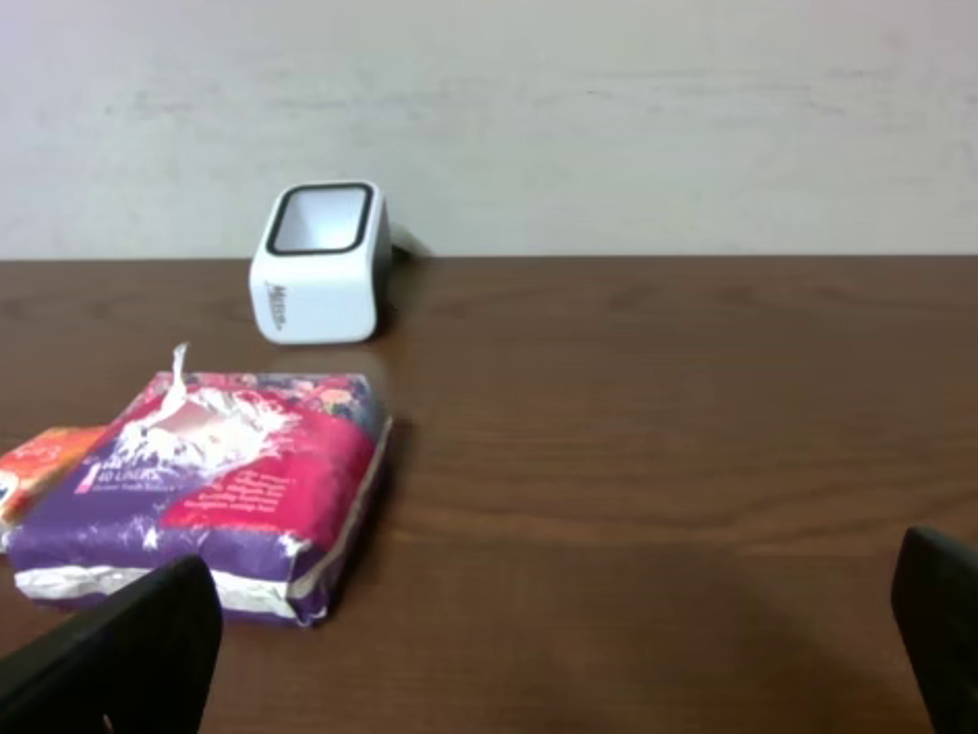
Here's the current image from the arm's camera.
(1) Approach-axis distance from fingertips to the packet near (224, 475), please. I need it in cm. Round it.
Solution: 17
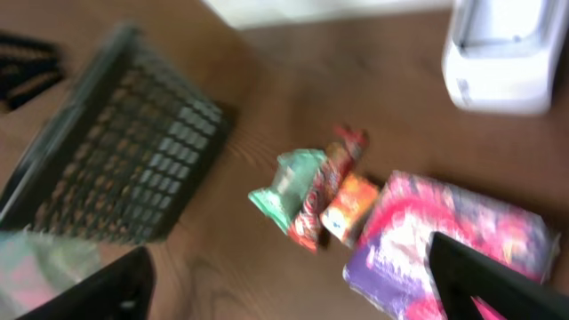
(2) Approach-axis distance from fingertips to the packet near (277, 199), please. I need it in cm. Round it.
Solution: 28
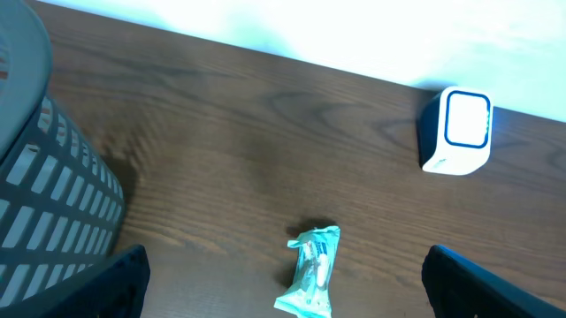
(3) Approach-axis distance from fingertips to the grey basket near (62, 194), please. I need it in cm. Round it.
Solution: 12
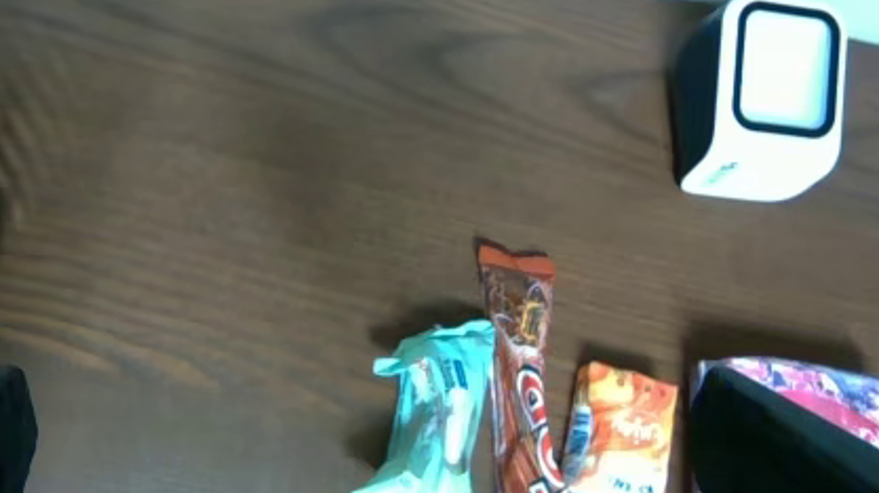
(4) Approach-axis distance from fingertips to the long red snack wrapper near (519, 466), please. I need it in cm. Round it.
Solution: 20
